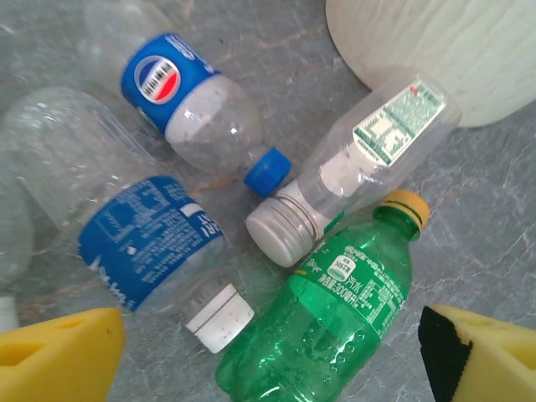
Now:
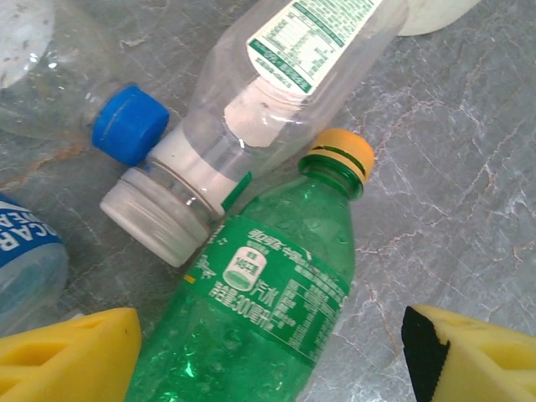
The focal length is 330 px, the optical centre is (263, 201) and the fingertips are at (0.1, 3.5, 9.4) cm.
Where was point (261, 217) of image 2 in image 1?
[352, 239]
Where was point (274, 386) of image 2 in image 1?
[353, 346]
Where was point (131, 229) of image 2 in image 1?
[271, 234]
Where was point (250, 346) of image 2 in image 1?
[341, 317]
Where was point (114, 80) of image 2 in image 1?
[263, 143]
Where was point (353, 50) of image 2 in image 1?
[420, 139]
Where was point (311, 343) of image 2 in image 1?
[380, 324]
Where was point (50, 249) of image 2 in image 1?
[222, 240]
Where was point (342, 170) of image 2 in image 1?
[406, 218]
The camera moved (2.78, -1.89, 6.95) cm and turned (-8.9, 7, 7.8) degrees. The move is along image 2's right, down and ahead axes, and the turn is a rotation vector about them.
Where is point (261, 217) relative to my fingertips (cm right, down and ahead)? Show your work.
In image 1: (352, 239)
Lens distortion: small
Corrected for the turn = (352, 239) rotated by (8.9, -7, -7.8) degrees = (311, 178)
Shift in x = 311 - 261 = 50 px
Pixels from centre = 311 - 263 = 48 px
Depth = (focal length * move right - pixels from centre * move ahead) / shift = (330 * 2.78 - 48 * 6.95) / 50 = (917.4 - 333.6) / 50 = 583.8 / 50 = 11.7 cm
Right of the camera = (x - centre x) * depth / focal length = (261 - 263) * 11.7 / 330 = -0.1 cm
Down from the camera = (y - centre y) * depth / focal length = (217 - 201) * 11.7 / 330 = 0.6 cm
Offset = (right, down, depth) - fingertips = (-0.1, 0.6, 11.7) - (0.1, 3.5, 9.4) = (-0.2, -2.9, 2.3) cm
Is that point where the fingertips would close? no
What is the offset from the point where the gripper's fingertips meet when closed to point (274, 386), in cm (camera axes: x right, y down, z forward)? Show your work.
In image 1: (353, 346)
Lens distortion: small
Corrected for the turn = (353, 346) rotated by (8.9, -7, -7.8) degrees = (321, 276)
Shift in y = 276 - 386 = -110 px
Pixels from centre = 276 - 201 = 75 px
Depth = (focal length * move down - pixels from centre * move ahead) / shift = (330 * (-1.89) - 75 * 6.95) / (-110) = (-623.7 - 521.25) / (-110) = -1144.95 / (-110) = 10.4 cm
Right of the camera = (x - centre x) * depth / focal length = (274 - 263) * 10.4 / 330 = 0.3 cm
Down from the camera = (y - centre y) * depth / focal length = (386 - 201) * 10.4 / 330 = 5.8 cm
Offset = (right, down, depth) - fingertips = (0.3, 5.8, 10.4) - (0.1, 3.5, 9.4) = (0.2, 2.3, 1.0) cm
Is that point where the fingertips would close? no
